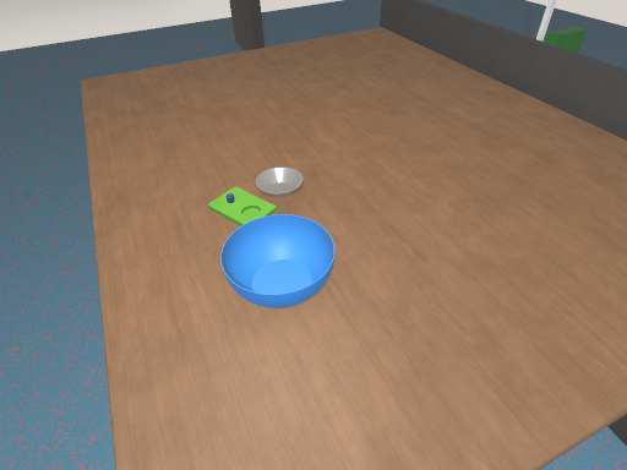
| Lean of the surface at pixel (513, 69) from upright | 0 degrees |
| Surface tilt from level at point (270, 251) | 45 degrees |
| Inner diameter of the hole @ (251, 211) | 4 cm |
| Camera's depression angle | 42 degrees |
